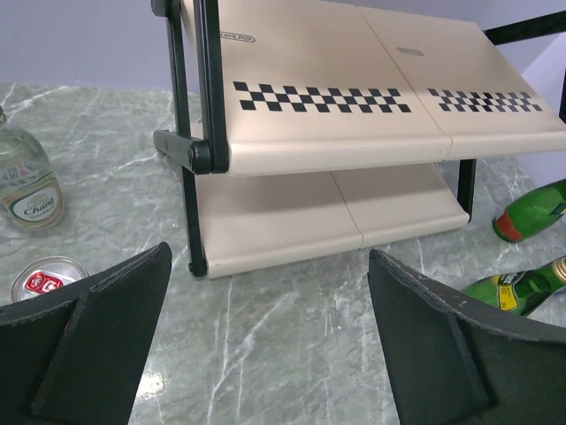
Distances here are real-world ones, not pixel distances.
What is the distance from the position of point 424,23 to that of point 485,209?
0.375 meters

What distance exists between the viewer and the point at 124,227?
0.446 m

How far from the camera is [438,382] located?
0.082m

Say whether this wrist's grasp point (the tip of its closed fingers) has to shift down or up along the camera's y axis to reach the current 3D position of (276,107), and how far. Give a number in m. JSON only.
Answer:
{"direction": "up", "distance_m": 0.111}

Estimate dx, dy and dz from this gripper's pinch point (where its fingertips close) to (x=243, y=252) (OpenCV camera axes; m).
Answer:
(-0.043, 0.031, 0.296)

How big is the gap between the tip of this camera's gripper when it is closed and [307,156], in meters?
0.156

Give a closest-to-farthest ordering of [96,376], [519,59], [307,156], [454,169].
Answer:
[96,376]
[307,156]
[454,169]
[519,59]

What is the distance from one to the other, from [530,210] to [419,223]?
19.7 cm

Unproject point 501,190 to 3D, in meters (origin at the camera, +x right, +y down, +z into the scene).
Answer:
(0.462, -0.050, 0.719)

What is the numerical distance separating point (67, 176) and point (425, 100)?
0.462 meters

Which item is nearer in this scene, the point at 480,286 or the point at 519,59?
the point at 480,286

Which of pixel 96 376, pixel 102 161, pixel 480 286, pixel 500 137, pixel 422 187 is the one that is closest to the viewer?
pixel 96 376

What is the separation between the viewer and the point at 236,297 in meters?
0.438

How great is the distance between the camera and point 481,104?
0.414 m

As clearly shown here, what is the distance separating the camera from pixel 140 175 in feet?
1.625

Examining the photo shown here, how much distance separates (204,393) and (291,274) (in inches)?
7.17

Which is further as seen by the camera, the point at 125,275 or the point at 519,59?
the point at 519,59

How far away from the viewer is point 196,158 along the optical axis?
25.2cm

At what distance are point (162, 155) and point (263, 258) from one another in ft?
0.746

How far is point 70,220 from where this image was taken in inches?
16.98

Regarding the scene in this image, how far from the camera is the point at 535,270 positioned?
399mm

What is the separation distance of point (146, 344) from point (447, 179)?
2.268 feet

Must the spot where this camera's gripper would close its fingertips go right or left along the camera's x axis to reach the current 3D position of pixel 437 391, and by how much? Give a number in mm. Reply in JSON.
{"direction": "right", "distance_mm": 43}

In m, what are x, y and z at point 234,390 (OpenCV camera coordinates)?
(-0.052, 0.194, 0.380)

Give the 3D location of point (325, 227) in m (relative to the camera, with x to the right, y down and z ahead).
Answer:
(0.064, 0.018, 0.506)

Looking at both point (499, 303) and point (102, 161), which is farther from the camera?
point (102, 161)

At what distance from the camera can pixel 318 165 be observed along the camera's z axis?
0.297 meters
